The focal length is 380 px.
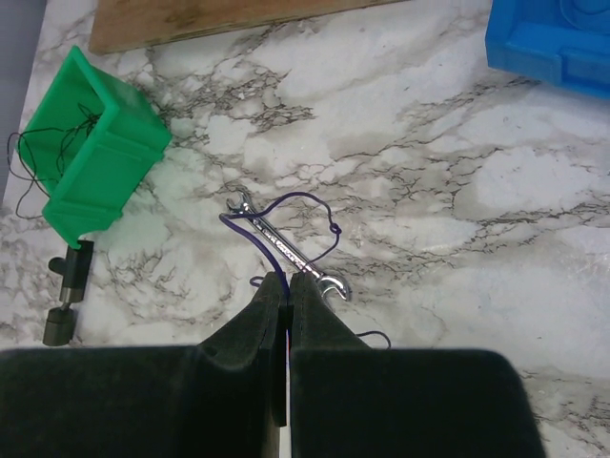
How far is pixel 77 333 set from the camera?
0.452 m

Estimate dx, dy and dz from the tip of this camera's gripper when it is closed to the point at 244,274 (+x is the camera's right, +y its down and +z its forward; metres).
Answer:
(-0.051, 0.020, 0.191)

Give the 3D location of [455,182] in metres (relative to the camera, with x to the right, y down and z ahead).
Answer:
(0.103, -0.034, 0.261)

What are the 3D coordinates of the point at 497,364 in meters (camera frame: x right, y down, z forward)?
(0.017, 0.012, 0.033)

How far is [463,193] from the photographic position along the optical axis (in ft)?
0.845

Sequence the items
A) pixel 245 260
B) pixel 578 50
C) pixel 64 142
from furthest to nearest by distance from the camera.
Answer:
pixel 64 142 → pixel 245 260 → pixel 578 50

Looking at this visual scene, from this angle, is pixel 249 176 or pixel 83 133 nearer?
pixel 249 176

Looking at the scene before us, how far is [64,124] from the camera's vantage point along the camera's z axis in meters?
0.427

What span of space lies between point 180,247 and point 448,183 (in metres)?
0.265

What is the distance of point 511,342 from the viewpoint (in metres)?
0.233

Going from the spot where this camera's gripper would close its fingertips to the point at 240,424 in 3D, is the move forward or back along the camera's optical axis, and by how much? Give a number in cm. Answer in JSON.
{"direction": "back", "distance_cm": 9.4}

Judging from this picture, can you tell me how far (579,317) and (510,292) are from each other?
0.038m

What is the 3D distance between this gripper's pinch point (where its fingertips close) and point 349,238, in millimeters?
152

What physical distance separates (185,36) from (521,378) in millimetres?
447

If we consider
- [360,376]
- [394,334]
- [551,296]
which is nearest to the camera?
[360,376]

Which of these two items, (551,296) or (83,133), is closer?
(551,296)

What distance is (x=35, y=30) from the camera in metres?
0.646

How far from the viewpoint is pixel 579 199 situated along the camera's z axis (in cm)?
22.5

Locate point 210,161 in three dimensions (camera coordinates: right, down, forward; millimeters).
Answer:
(-99, -70, 379)

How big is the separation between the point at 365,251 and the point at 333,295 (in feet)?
0.141

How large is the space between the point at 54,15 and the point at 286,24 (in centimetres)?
46.8

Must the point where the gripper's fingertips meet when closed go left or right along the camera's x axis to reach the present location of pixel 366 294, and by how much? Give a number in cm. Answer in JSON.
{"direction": "right", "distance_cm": 5.0}

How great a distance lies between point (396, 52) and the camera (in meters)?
0.295

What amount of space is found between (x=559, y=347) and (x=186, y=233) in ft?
1.069

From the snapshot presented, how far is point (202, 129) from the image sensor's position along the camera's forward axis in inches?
15.36

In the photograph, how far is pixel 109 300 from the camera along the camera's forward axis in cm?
43.0

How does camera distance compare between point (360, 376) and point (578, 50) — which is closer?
point (360, 376)
